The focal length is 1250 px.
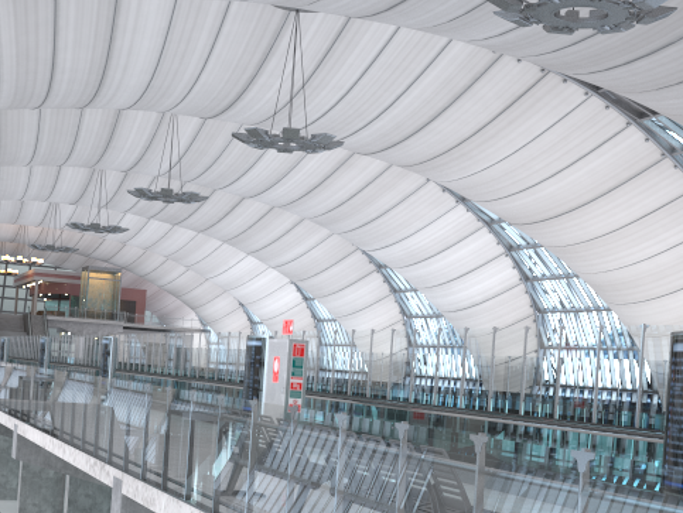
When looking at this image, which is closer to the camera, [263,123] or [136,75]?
[136,75]

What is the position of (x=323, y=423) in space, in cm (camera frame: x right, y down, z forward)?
(-13, 114, 853)

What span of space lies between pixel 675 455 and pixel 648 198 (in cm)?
4533

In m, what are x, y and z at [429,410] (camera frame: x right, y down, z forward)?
(1.24, 2.19, 17.74)

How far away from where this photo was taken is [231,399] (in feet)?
34.8

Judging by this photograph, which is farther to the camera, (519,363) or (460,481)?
(519,363)

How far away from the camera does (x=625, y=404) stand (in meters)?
16.0

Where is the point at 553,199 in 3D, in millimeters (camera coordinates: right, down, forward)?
(9303, -2446, 55833)

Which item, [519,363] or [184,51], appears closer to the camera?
[519,363]

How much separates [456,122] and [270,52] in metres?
8.75

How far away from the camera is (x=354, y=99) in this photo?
168 feet

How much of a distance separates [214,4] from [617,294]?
25292 mm

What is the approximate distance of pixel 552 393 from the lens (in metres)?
17.7

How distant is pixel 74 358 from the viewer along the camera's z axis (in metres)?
55.3

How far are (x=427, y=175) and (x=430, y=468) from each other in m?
52.3

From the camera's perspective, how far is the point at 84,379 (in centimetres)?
1734

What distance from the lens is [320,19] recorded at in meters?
46.6

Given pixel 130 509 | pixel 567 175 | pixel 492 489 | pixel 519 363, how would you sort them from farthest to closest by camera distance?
pixel 567 175
pixel 519 363
pixel 130 509
pixel 492 489

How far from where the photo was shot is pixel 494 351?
19381 millimetres

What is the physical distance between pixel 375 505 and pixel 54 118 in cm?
5813

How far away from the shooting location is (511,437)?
51.1ft

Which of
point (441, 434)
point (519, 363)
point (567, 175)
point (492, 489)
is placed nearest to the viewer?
point (492, 489)

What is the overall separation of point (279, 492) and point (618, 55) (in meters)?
31.3
